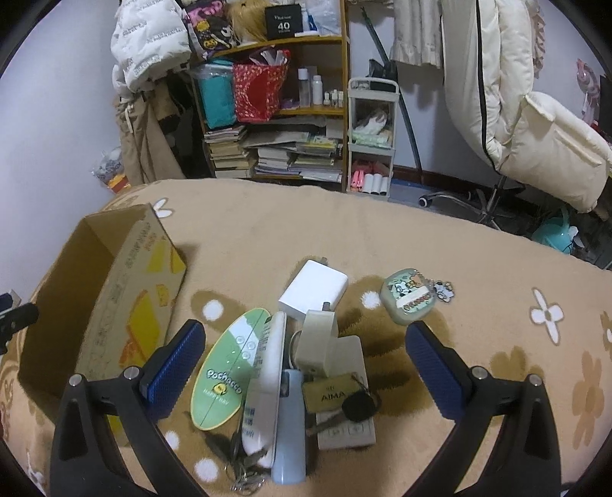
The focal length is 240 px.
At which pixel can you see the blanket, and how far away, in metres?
(459, 245), 0.300 metres

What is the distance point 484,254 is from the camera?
28.2 cm

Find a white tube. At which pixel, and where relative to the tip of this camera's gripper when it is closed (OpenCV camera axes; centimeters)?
(268, 382), offset (-3.0, 6.8, 3.9)

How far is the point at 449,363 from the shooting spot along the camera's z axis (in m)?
0.066

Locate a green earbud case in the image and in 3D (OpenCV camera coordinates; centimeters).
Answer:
[409, 298], at (10.6, 4.6, 21.9)

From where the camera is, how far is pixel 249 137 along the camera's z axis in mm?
993

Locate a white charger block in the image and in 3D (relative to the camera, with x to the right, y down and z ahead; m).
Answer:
(314, 291), at (0.010, 0.038, 0.237)

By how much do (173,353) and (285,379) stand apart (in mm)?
134

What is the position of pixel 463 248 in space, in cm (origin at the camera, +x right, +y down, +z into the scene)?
(23.7, -0.8, 29.4)

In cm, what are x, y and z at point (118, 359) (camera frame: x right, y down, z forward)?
(-15.7, 8.9, 13.8)

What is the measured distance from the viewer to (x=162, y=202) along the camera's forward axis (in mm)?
417

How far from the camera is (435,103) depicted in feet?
2.725

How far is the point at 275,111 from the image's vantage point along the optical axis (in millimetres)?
824

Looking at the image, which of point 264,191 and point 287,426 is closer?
point 287,426

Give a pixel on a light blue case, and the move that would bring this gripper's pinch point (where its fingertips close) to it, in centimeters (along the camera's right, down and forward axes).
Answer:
(291,428), offset (-1.2, 10.7, 2.5)

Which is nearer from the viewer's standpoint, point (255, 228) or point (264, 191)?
point (255, 228)

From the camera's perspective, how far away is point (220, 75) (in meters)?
0.701

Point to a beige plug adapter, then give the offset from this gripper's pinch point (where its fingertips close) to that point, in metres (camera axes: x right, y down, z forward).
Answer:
(318, 344), offset (0.009, 0.033, 0.042)

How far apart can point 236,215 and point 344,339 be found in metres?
0.257

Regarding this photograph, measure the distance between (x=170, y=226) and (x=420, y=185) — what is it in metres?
1.232

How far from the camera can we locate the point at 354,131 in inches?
33.34

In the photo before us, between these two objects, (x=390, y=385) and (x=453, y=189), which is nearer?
(x=390, y=385)

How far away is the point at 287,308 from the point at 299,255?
3.41 inches
